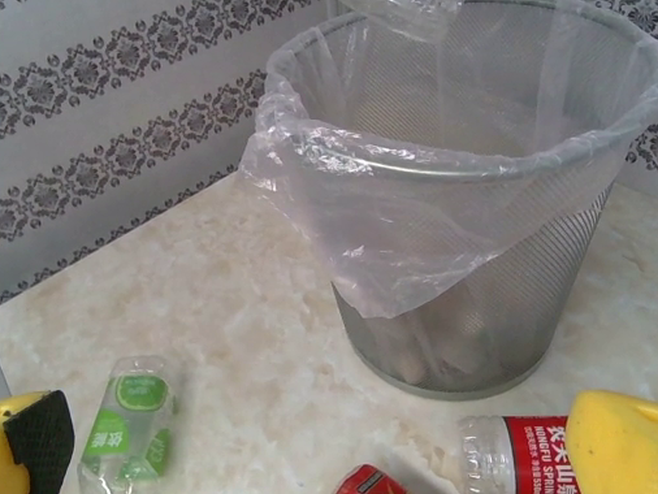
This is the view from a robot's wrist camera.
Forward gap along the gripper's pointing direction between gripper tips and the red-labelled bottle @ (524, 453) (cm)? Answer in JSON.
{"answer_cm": 18.7}

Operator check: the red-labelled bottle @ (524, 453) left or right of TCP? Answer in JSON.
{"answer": "right"}

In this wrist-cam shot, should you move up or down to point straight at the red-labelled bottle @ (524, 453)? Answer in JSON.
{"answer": "down"}

